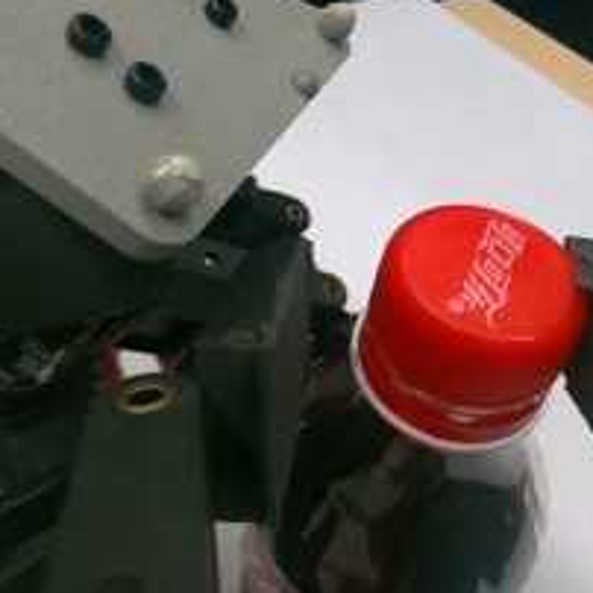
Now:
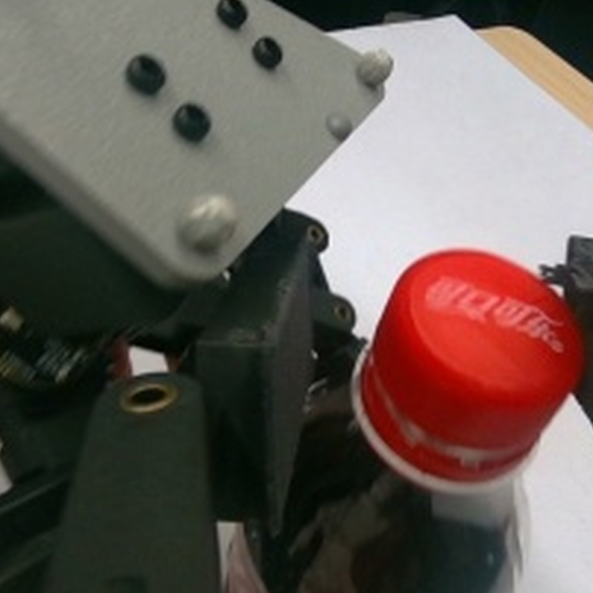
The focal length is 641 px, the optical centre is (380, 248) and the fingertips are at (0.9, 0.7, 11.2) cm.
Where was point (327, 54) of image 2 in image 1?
[285, 10]
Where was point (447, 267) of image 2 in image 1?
[436, 223]
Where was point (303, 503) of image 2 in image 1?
[312, 485]
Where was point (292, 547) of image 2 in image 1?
[306, 531]
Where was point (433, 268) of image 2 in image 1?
[421, 226]
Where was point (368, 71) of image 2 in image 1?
[330, 26]
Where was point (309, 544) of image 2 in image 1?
[324, 525]
